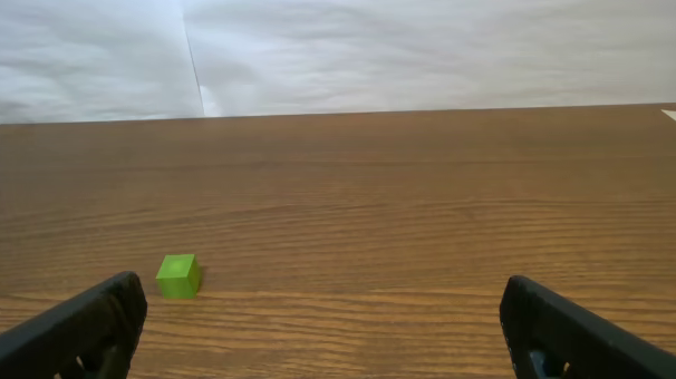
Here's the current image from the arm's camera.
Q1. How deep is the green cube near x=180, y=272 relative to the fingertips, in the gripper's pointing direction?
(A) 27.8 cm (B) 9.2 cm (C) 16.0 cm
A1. (C)

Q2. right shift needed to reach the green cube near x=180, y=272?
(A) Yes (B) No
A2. (B)

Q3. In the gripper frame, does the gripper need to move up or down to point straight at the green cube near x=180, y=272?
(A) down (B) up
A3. (A)

